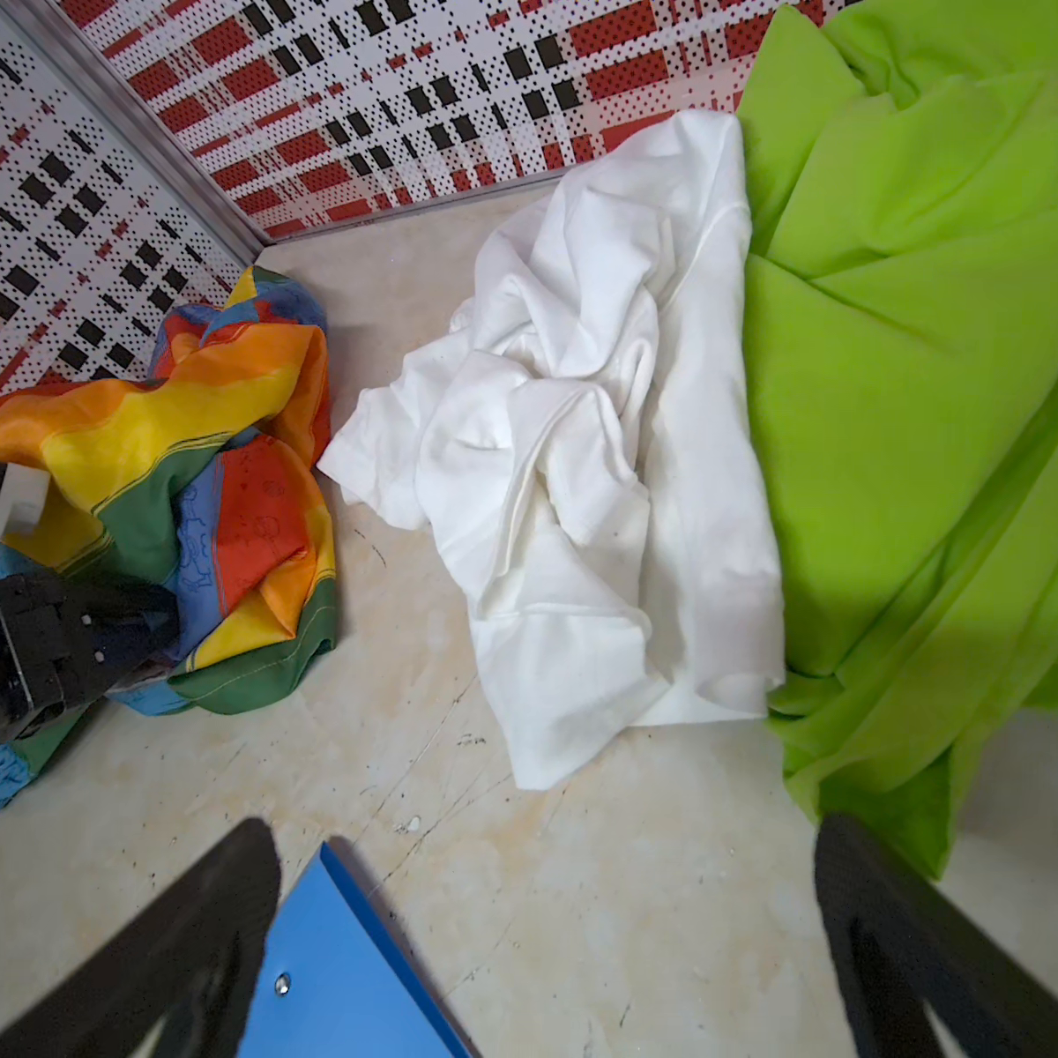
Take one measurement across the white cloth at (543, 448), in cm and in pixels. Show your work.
True size ~ 27.6 cm
Opposite edges: (523, 210), (571, 771)
Size in the image = sqrt((571 - 523)**2 + (771 - 210)**2) = 563 px
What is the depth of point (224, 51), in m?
0.565
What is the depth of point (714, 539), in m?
0.196
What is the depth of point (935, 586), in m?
0.176
